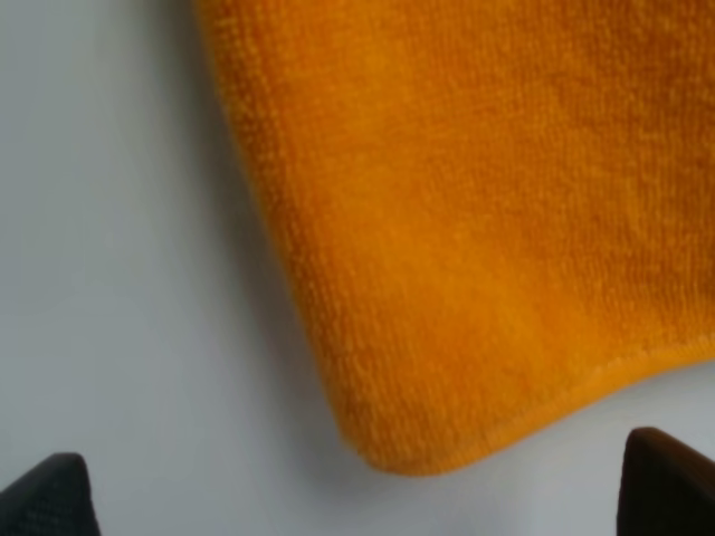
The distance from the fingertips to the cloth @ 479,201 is 4.6 centimetres.
